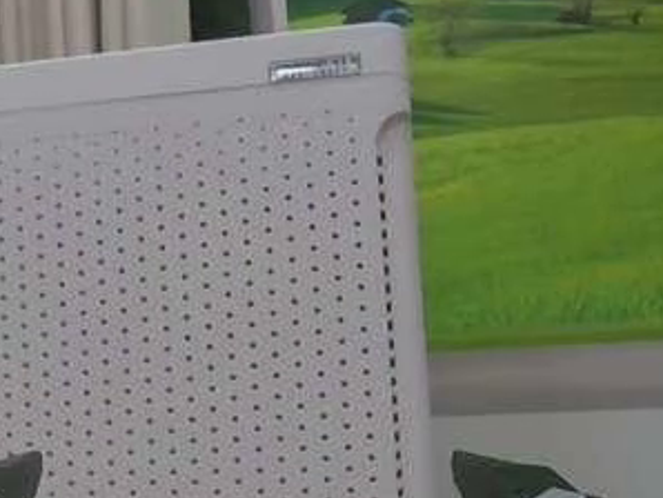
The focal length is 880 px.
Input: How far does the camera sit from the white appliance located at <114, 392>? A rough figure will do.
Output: I'd say 26 inches.
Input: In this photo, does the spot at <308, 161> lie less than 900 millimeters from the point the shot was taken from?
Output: yes
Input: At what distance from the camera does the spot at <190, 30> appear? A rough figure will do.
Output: Maybe 47 inches.
